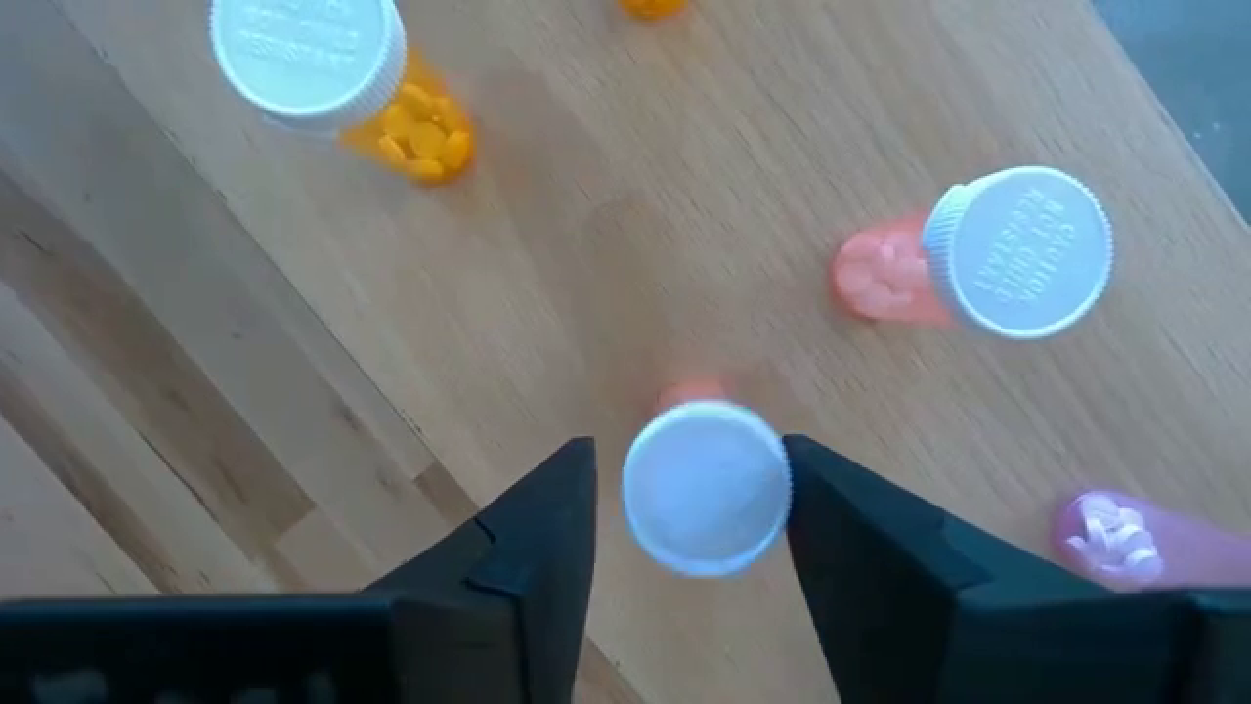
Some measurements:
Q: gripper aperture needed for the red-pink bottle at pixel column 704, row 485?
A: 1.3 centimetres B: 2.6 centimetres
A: B
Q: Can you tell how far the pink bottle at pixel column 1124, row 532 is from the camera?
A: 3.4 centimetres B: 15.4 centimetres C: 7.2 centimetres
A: B
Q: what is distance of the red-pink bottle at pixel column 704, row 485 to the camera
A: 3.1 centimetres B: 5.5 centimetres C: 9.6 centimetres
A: C
